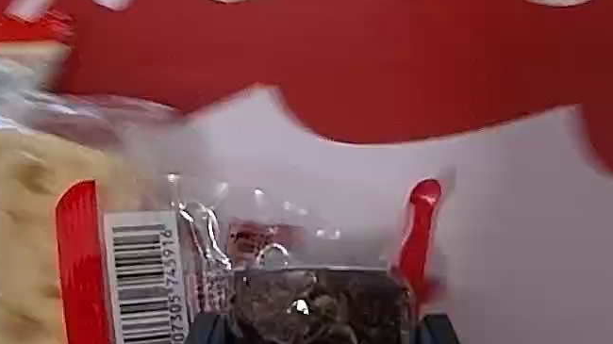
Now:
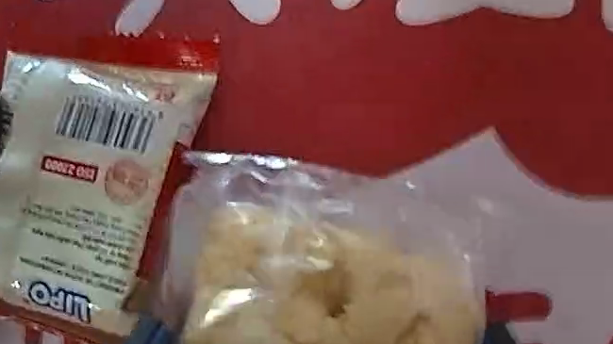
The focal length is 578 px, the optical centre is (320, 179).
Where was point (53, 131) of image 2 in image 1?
out of view
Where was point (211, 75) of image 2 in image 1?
[65, 48]
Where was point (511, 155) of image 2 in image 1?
[281, 106]
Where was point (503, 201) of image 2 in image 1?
[270, 144]
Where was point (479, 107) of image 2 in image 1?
[263, 66]
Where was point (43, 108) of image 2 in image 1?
out of view
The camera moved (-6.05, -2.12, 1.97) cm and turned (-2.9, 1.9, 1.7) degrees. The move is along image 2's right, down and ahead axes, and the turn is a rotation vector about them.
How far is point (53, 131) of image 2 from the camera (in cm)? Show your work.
Match in image 1: out of view, so can't triangulate
Depth by eye ≈ 13.3 cm
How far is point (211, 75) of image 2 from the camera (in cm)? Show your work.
Match in image 1: (65, 48)
Lens distortion: too large to triangulate
Depth by eye ≈ 14.1 cm
